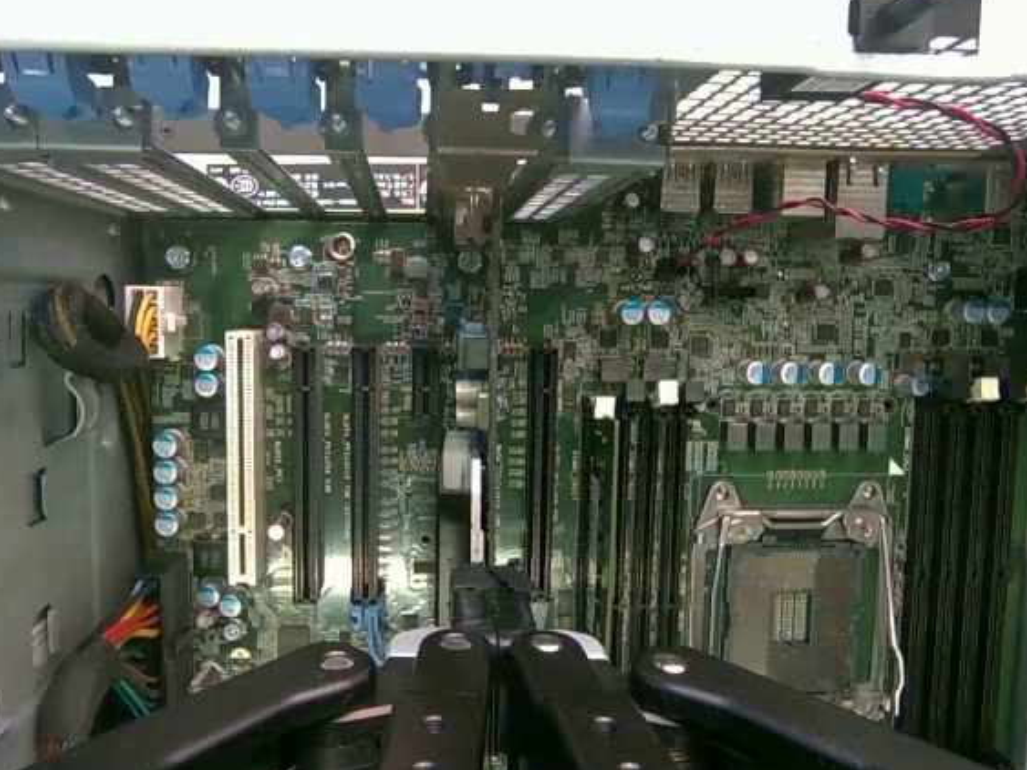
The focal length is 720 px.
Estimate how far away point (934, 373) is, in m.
0.26
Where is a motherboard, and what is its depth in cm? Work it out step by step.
Location: (745, 449)
Opposite edges: (153, 404), (1026, 474)
Apparent size = √((1026 - 153)² + (474 - 404)²) = 876 px
Actual size ≈ 31.8 cm
Depth = focal length × actual size / apparent size = 720 × 31.8 / 876 = 26.1 cm
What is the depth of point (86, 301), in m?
0.20
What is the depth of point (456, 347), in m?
0.25
